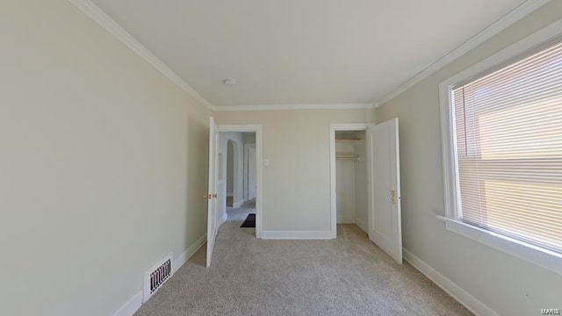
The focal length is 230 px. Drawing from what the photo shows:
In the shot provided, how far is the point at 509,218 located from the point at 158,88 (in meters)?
3.31

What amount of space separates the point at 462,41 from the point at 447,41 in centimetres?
12

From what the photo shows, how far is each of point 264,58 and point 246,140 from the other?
5866 millimetres

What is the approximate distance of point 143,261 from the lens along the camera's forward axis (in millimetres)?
2152

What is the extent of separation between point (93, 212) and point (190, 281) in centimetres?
137

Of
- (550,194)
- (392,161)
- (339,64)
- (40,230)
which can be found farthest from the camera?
(392,161)

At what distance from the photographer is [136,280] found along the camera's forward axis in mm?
2043

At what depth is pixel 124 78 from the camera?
1889 millimetres

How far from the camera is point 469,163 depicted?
82.0 inches

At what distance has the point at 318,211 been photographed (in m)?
3.99

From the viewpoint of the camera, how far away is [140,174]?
210cm

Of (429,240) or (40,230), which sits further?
(429,240)

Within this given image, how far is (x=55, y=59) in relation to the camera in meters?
1.32

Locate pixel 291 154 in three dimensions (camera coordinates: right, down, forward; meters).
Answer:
(0.18, -0.07, 4.05)

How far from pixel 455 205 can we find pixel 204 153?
132 inches

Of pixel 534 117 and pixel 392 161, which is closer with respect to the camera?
pixel 534 117

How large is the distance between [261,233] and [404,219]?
227 cm

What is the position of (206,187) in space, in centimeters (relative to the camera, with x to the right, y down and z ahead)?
(-125, 50, 385)

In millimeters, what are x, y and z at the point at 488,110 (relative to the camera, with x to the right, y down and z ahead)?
(1721, -397, 1891)

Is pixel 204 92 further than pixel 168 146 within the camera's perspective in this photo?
Yes

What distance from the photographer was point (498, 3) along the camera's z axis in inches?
60.8

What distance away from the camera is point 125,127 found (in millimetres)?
1891

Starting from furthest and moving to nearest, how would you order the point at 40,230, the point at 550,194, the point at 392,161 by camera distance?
1. the point at 392,161
2. the point at 550,194
3. the point at 40,230
